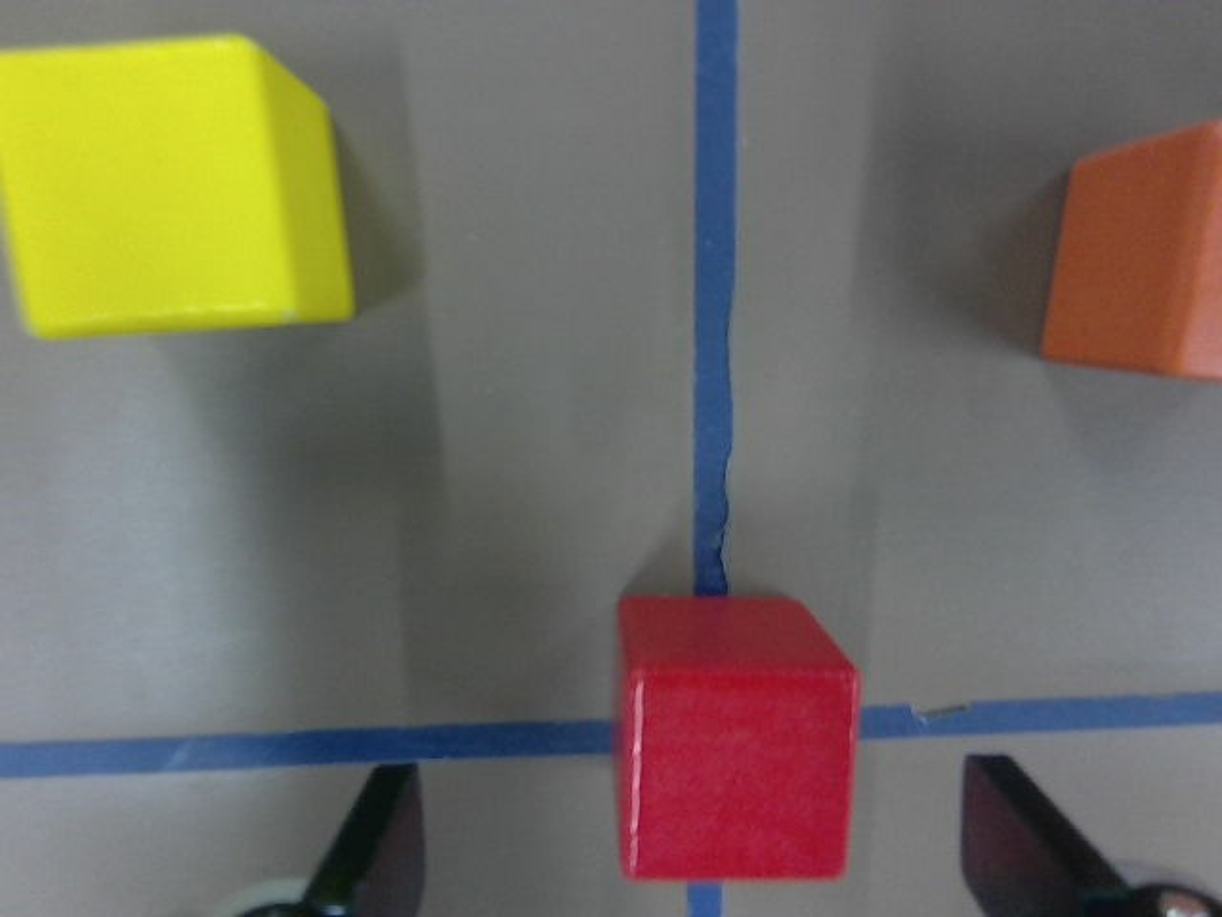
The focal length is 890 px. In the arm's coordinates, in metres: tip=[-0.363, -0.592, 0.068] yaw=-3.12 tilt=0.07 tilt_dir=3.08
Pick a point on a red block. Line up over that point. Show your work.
Red block: pixel (739, 692)
Going straight down, the gripper lands at: (669, 728)
Offset right in the image: about 0.015 m
Offset up in the image: about 0.007 m
Image right, in the arm's axes = (cos(yaw), sin(yaw)) = (cos(-3.12), sin(-3.12)) = (-1.000, -0.022)
Image up, in the arm's axes = (-sin(yaw), cos(yaw)) = (0.022, -1.000)
Move = offset right * image right + offset up * image up = 0.015 * (-1.000, -0.022) + 0.007 * (0.022, -1.000) = (-0.015, -0.007) m
New position = tip + move = (-0.363, -0.592) + (-0.015, -0.007) = (-0.378, -0.599) m
Length of the move = sqrt((-0.015)^2 + (-0.007)^2) = 0.017 m
Already lined up (within 0.02 m)? 0.017 < 0.02, so yes
